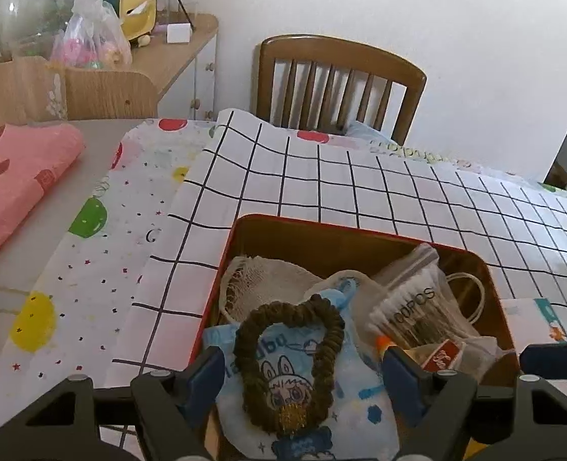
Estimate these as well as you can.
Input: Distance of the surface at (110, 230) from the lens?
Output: 31.8 centimetres
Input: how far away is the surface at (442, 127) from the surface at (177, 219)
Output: 109.6 centimetres
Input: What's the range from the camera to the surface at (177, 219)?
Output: 32.7 centimetres
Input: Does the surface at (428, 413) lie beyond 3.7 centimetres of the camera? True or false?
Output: true
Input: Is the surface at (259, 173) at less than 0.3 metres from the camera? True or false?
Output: false
